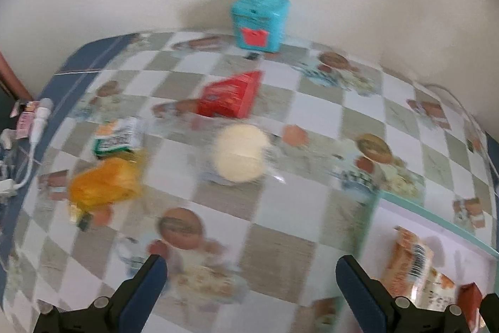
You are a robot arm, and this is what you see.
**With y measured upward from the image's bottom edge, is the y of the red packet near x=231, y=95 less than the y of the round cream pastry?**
No.

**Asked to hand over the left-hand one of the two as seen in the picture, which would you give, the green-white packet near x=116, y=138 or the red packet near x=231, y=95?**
The green-white packet.

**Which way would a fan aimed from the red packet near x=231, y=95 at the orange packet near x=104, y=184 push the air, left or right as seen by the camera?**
Left.

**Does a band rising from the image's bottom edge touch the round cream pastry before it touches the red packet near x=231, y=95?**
Yes.

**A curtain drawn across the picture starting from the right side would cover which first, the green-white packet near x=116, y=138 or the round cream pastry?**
The round cream pastry.

